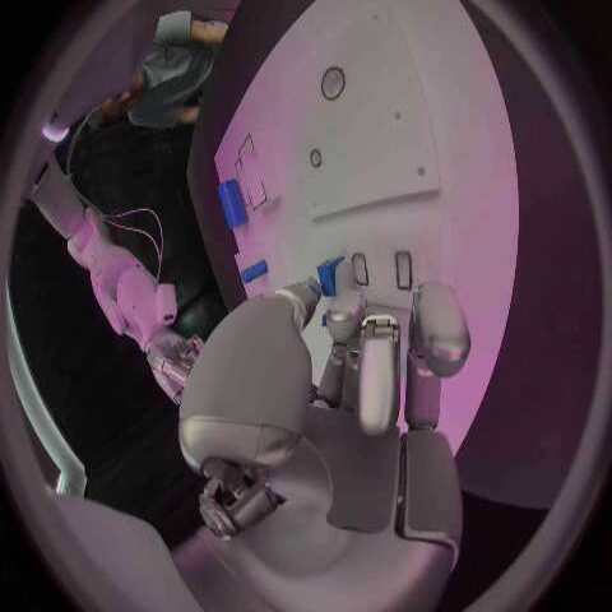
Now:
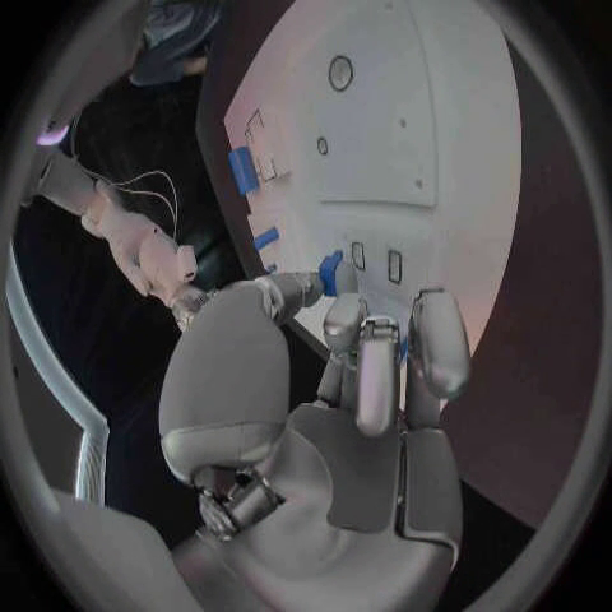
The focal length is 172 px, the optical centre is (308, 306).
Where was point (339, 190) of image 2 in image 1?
[335, 200]
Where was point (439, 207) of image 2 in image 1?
[443, 192]
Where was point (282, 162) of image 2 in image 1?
[272, 187]
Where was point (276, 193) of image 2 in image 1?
[265, 221]
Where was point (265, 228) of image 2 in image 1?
[254, 262]
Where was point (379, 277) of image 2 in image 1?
[384, 287]
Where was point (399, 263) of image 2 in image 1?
[407, 264]
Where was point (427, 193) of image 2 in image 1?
[431, 178]
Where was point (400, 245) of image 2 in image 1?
[407, 244]
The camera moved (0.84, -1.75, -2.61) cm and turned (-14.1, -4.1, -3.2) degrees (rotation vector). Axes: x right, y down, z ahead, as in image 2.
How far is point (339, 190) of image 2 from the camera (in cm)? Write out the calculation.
Same point in image 1: (335, 200)
Lens distortion: too large to triangulate
Depth ≈ 13.2 cm
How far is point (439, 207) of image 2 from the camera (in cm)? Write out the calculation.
Same point in image 1: (443, 192)
Lens distortion: too large to triangulate
Depth ≈ 8.2 cm
